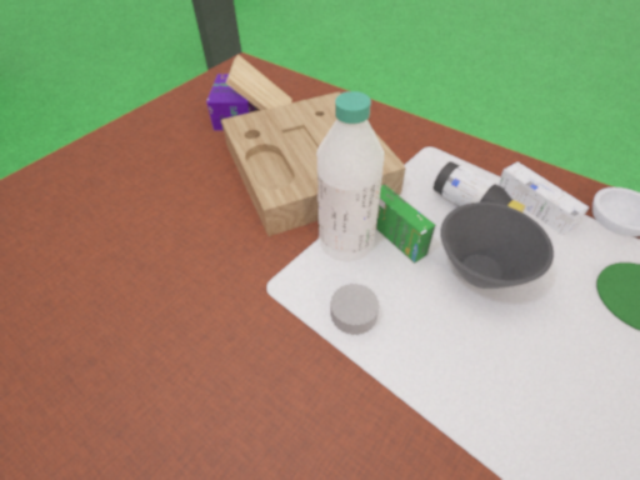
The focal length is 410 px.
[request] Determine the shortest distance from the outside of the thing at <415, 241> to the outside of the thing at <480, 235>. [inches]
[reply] 0.2 in
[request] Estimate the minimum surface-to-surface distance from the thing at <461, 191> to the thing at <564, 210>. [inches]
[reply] 1.0 in
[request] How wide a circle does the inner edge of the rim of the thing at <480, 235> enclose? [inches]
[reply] 3.9 in
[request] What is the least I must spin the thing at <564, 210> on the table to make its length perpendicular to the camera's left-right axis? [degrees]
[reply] 32°
